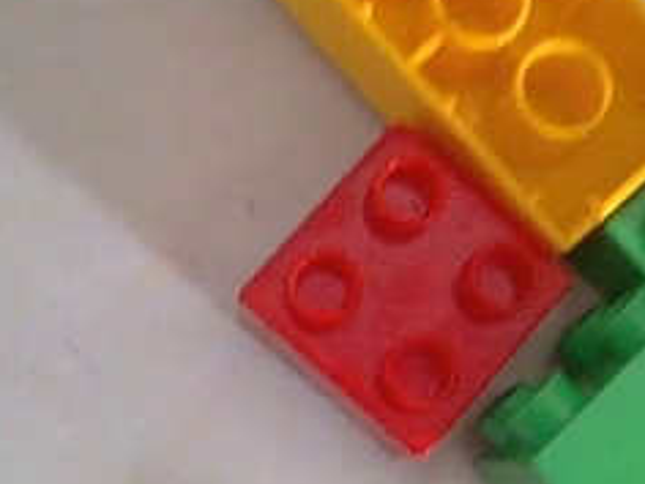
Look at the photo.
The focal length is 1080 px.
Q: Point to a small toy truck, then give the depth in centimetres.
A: not in this picture
Q: Point to a small red square brick.
A: x=405, y=288
Q: At which pixel can you see a yellow brick, and how far away, in centimetres?
A: x=474, y=1, 14.0cm
